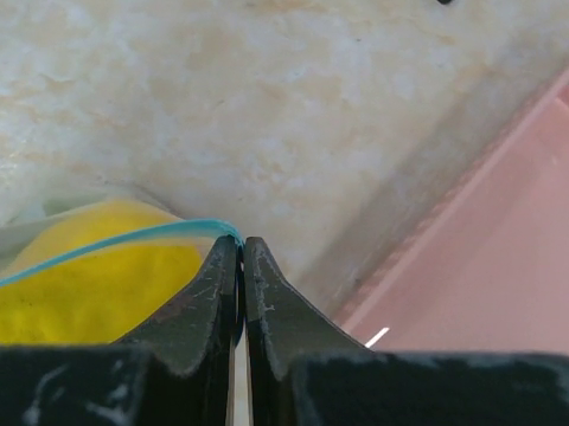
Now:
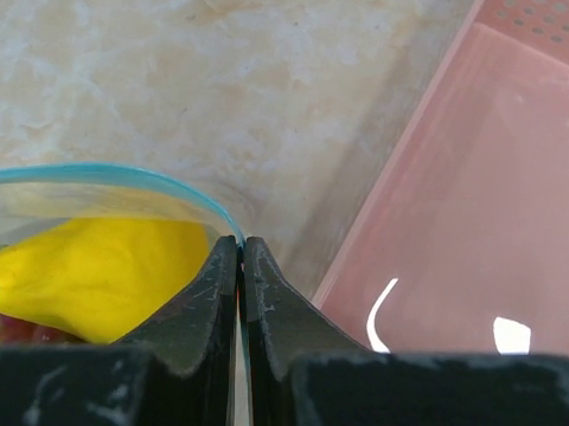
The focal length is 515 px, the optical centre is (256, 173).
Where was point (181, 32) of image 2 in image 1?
[236, 17]
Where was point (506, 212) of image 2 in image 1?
[526, 291]
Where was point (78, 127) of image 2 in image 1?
[103, 91]
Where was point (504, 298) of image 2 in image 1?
hidden
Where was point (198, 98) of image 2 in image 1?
[238, 93]
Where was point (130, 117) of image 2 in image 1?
[161, 95]
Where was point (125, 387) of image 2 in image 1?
on the gripper
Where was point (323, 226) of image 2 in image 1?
[336, 260]
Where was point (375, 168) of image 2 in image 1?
[404, 213]
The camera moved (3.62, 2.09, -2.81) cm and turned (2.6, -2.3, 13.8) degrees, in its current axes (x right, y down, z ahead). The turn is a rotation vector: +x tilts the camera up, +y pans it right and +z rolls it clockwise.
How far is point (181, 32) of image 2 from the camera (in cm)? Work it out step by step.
Same point in image 1: (236, 17)
Lens distortion: small
Corrected for the turn = (236, 17) rotated by (-2.6, 2.3, -13.8) degrees = (223, 49)
Parallax in x = 223 − 181 = 42 px
Pixels from centre = 223 − 256 = -33 px
Depth = (focal length × move right − pixels from centre × move ahead) / parallax = (515 × 3.62 − (-33) × (-2.81)) / 42 = (1864.3 − 92.73) / 42 = 1771.57 / 42 = 42.2 cm
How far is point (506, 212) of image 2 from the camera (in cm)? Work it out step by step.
Same point in image 1: (526, 291)
Lens distortion: small
Corrected for the turn = (526, 291) rotated by (-2.6, 2.3, -13.8) degrees = (579, 246)
Parallax in x = 579 − 506 = 73 px
Pixels from centre = 579 − 256 = 323 px
Depth = (focal length × move right − pixels from centre × move ahead) / parallax = (515 × 3.62 − 323 × (-2.81)) / 73 = (1864.3 − (-907.63)) / 73 = 2771.93 / 73 = 38.0 cm
